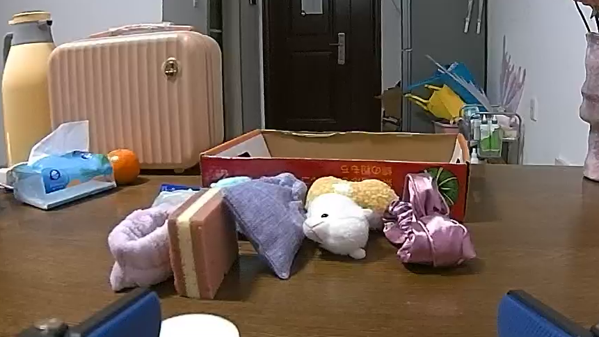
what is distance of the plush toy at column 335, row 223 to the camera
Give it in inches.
Somewhere near 19.1 inches.
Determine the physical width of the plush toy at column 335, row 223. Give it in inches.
I'd put it at 2.4 inches.
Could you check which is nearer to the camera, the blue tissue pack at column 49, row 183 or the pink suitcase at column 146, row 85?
That's the blue tissue pack.
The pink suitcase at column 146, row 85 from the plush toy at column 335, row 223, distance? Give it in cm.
It comes to 49.7 centimetres.
